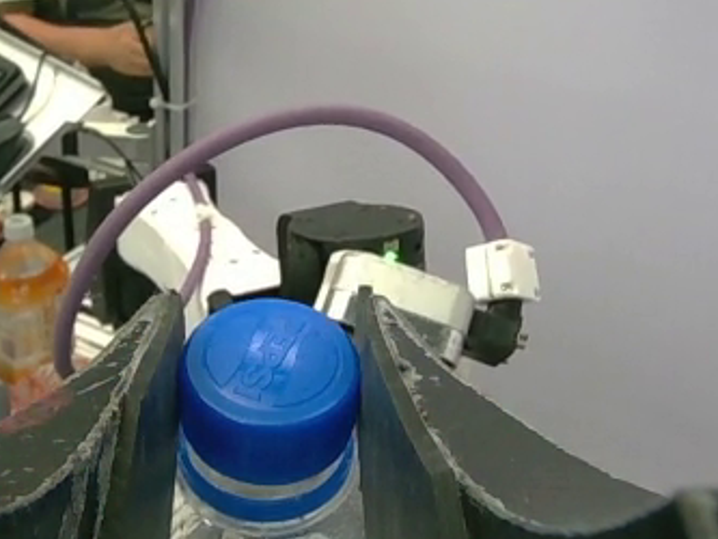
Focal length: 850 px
- Give me the range from the camera to the point at (199, 464). (in mm)
- It's roughly 80mm from the lens.
- I want to know how far the point at (246, 285) is from the point at (136, 380). (in mm)
- About 350mm.
- please estimate depth for the point at (456, 419)
(in mm)
- It's 95mm away.
